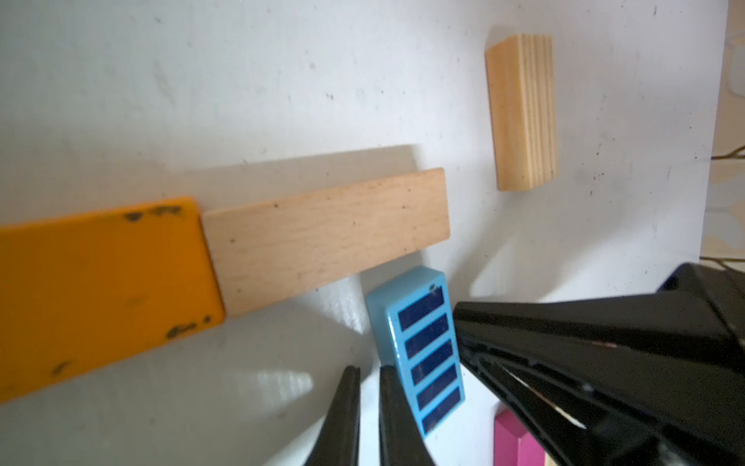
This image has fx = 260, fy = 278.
Please find the distance between the pink block at 518,450 and the gripper's fingertips. Answer in cm. Just the number. 10.3
Which is closer to your fingertips, the blue striped block at 409,309 or the plain wood block at 285,246? blue striped block
Would the gripper have to move left or right to meet the orange block at 110,285? left
